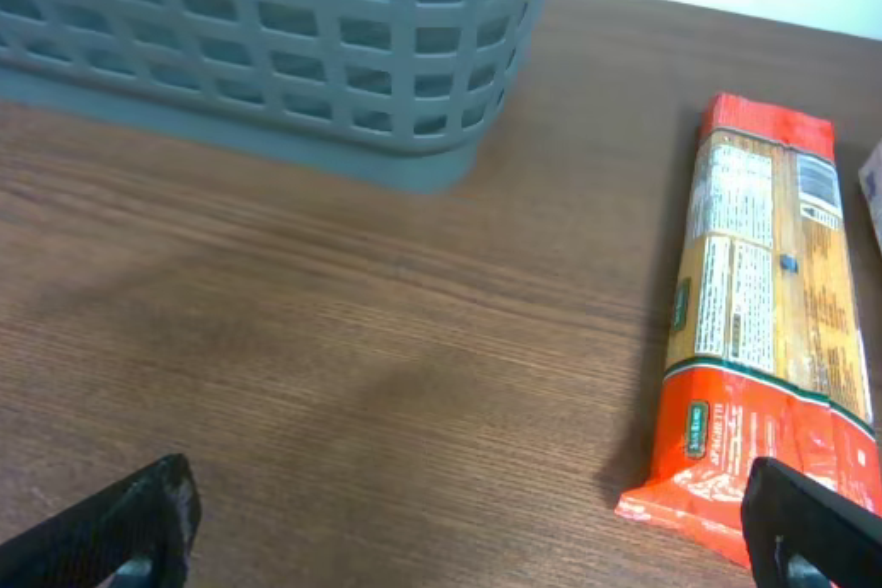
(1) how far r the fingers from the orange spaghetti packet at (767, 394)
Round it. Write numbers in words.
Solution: Seventeen centimetres
